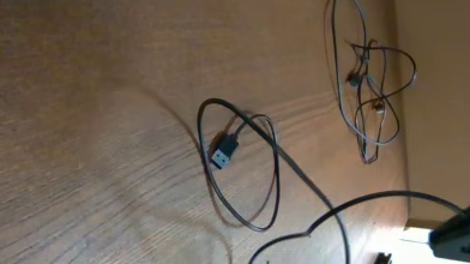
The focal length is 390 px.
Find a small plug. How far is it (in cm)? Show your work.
Pixel: (227, 145)
Endpoints: (216, 166), (232, 134)
Size in the image = √((232 − 216)² + (166 − 134)²) = 36 px
Physical size ≈ 3.0 cm
Depth = focal length × physical size / size in the image = 390 × 3.0 / 36 = 32.5 cm
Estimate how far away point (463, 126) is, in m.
0.905
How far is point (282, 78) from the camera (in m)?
0.412
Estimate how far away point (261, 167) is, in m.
0.372
